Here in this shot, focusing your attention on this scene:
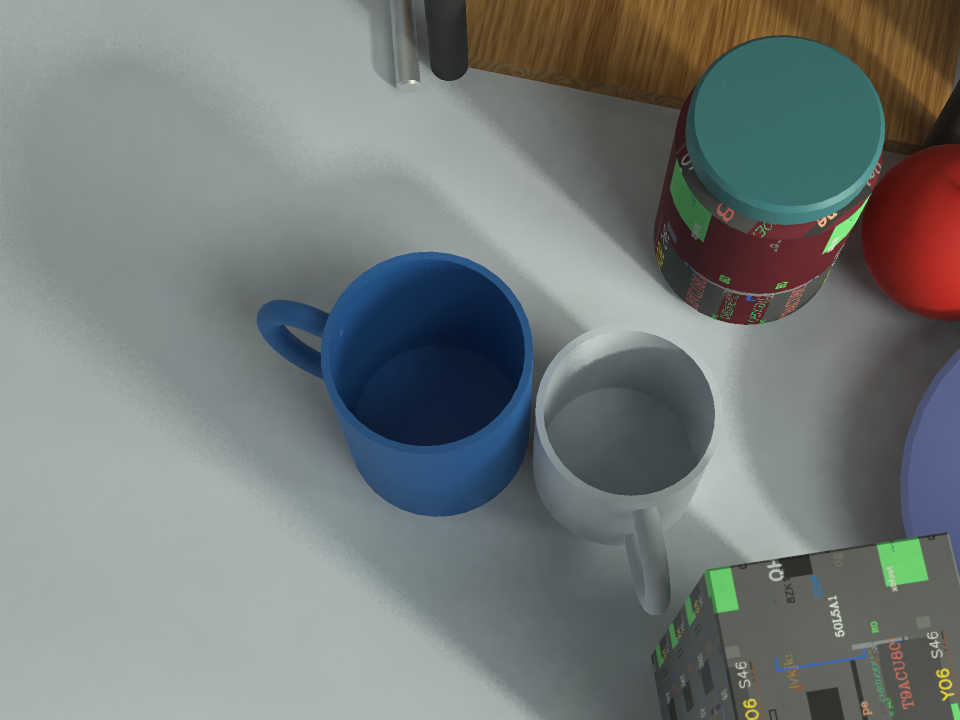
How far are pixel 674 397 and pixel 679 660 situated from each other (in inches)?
5.40

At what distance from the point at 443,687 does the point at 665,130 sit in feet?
0.88

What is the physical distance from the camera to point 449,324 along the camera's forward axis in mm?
685

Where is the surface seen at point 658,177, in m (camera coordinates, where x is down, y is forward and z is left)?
(-0.082, 0.739, -0.080)

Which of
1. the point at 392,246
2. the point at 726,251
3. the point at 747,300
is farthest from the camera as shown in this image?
the point at 392,246

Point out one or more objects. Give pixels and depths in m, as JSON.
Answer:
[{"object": "jar", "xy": [767, 178], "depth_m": 0.602}]

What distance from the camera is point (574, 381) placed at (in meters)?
0.68

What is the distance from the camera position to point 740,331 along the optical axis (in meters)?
0.72

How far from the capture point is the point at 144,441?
70.6 centimetres

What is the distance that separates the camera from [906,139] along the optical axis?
73.0cm

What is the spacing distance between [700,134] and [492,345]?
0.439 feet

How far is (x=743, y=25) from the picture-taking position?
0.75 metres

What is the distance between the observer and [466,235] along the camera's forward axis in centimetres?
73.2

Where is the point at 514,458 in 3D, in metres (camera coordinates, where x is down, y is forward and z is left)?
(0.040, 0.668, -0.014)

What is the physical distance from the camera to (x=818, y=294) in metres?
0.72

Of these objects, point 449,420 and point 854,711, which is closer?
point 854,711

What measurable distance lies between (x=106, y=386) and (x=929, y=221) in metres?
0.35

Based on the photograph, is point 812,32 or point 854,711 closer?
point 854,711
